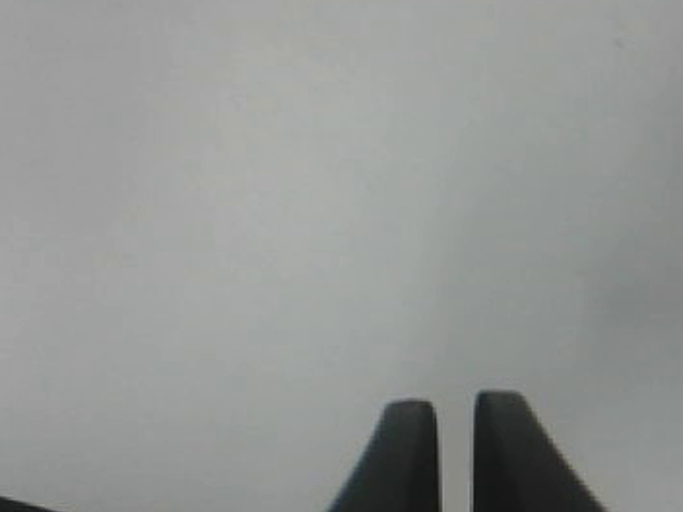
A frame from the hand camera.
**Where along the depth axis is point x=532, y=175, counting from the camera?**
Roughly 20.6 centimetres

**Check: point x=650, y=317 nearer than 10 centimetres to camera? Reply YES or NO.**
NO

**How far away does point x=20, y=507 sit from the point where this was shot?**
Roughly 23.6 centimetres

**What depth does the camera see point x=375, y=125 at?**
Roughly 20.9 centimetres

**distance point x=288, y=32 and point x=650, y=317**
Roughly 10.0 centimetres

**Give the depth of point x=288, y=32 relative to the camera.**
Roughly 20.8 centimetres

**Give the depth of point x=237, y=398 relative to the camera.**
Roughly 22.4 centimetres

